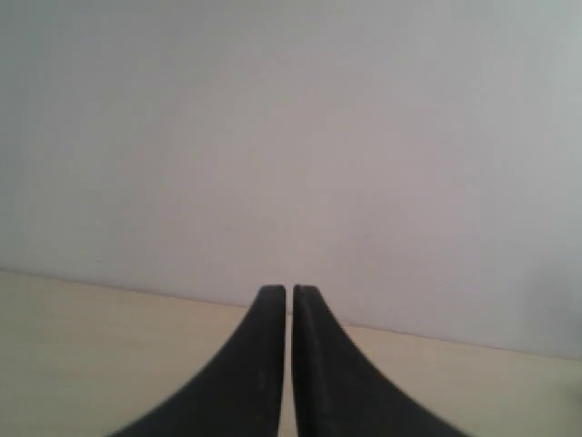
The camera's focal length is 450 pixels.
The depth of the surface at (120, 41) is 560 mm.
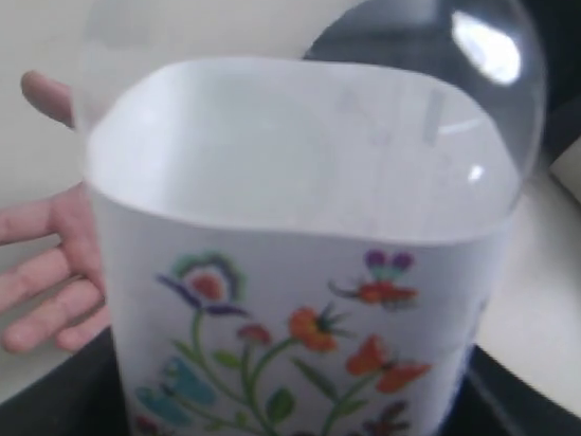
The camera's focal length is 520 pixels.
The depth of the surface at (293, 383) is 71 mm.
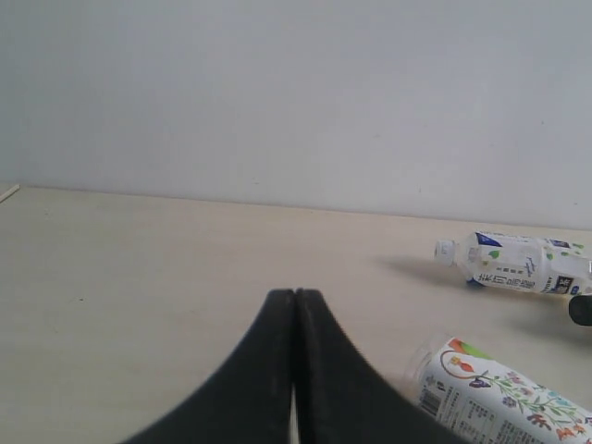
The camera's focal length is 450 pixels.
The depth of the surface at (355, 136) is 649 mm.
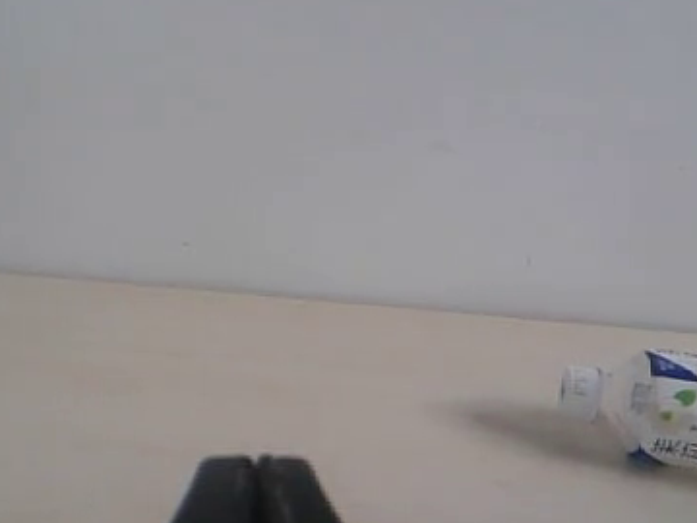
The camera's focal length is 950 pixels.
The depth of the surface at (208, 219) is 669 mm.
